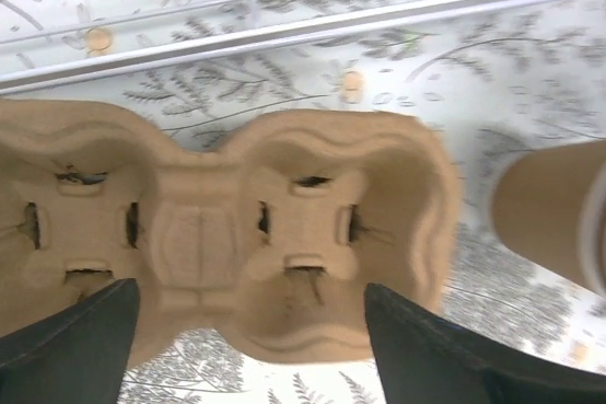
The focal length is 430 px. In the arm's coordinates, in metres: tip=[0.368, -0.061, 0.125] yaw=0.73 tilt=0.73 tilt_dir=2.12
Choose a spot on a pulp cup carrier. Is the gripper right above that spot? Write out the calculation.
Pulp cup carrier: at (186, 235)
Where the gripper would land: (241, 275)
Gap right in the picture ≈ -0.021 m
Gap up in the picture ≈ 0.017 m
Picture right, in the arm's axes = (cos(yaw), sin(yaw)) = (cos(0.73), sin(0.73)) = (0.745, 0.667)
Picture up, in the arm's axes = (-sin(yaw), cos(yaw)) = (-0.667, 0.745)
Move = gap right × picture right + gap up × picture up = -0.021 × (0.745, 0.667) + 0.017 × (-0.667, 0.745) = (-0.027, -0.001) m
Target = tip + move = (0.368, -0.061) + (-0.027, -0.001) = (0.341, -0.062) m
Length of the move = √((-0.027)² + (-0.001)²) = 0.027 m
Lined up (within 0.02 m)? 0.027 ≥ 0.02, so no
